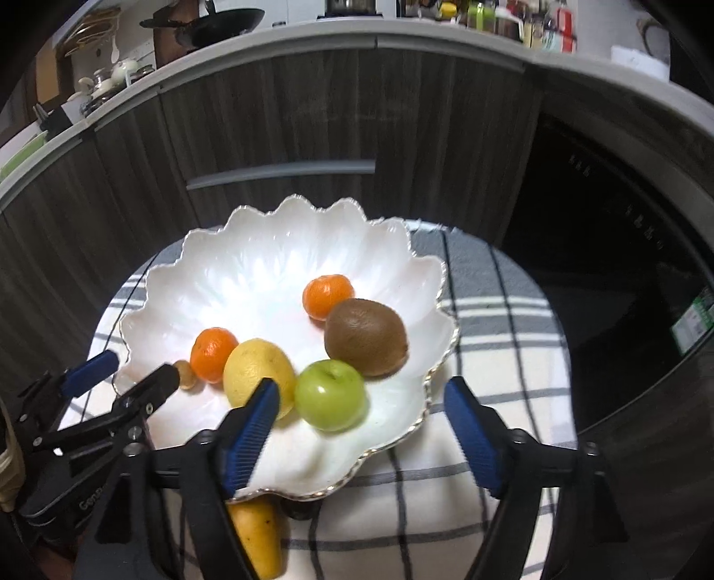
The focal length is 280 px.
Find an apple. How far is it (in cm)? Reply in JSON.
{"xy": [330, 395], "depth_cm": 16.2}
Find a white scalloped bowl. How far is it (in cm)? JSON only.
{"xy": [241, 276], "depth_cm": 28.1}
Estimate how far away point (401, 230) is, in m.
0.241
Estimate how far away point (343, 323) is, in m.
0.193
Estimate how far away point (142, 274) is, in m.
0.319
